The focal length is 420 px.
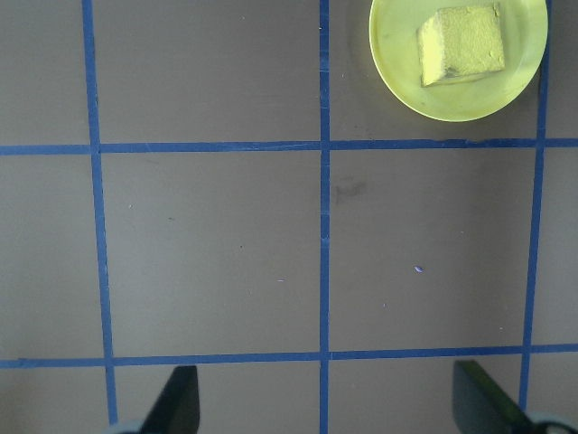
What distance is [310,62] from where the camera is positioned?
1.427ft

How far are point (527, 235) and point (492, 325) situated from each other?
0.11m

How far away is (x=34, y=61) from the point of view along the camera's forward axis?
0.42m

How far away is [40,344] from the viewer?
18.30 inches

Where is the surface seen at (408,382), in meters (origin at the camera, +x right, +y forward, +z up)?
(0.136, 0.489, -0.195)

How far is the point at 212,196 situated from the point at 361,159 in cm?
16.6

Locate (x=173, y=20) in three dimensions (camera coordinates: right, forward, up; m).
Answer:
(-0.121, 0.424, 0.199)

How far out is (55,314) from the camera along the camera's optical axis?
46.1 cm

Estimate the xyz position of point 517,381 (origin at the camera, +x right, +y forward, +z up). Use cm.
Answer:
(26.8, 49.5, -19.6)

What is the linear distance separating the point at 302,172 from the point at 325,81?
0.10 metres

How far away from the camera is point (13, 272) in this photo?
17.80 inches

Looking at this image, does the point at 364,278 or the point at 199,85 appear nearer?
the point at 199,85

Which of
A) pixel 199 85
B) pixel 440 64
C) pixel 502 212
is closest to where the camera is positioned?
pixel 440 64

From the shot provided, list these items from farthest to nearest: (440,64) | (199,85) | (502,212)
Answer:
(502,212), (199,85), (440,64)

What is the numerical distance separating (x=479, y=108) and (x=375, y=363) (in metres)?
0.30

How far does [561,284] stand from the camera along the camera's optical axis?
1.576 feet

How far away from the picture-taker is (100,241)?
0.45 m

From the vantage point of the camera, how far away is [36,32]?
16.54 inches

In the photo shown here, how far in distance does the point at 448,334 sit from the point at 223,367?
262mm

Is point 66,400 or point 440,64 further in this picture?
point 66,400

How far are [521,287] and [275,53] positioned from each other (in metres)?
0.38

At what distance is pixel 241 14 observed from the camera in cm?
42.6
